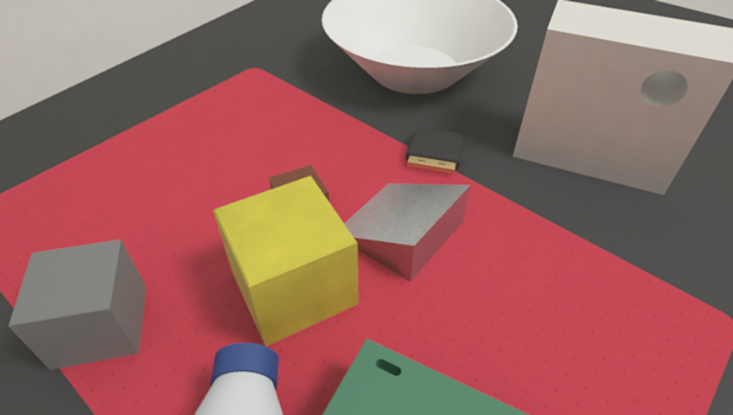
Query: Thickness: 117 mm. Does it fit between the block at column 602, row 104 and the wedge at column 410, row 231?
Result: nope
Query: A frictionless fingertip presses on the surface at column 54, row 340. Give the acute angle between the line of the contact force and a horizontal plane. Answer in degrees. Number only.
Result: 0
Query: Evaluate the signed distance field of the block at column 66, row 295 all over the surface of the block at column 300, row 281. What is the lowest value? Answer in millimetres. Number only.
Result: 49
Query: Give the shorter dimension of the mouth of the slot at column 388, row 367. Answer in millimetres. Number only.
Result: 5
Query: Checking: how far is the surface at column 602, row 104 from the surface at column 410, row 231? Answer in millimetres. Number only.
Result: 154
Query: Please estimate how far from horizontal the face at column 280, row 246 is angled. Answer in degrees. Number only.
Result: 0
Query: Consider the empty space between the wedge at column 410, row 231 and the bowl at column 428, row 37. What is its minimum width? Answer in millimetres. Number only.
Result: 90
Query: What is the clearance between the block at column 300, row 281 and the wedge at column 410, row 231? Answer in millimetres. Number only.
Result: 10
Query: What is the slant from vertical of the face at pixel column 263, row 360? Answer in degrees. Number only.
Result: 48
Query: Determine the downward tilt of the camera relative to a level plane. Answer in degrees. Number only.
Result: 46
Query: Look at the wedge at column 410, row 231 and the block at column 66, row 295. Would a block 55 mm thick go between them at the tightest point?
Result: yep
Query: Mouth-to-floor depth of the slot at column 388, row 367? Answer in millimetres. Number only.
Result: 8
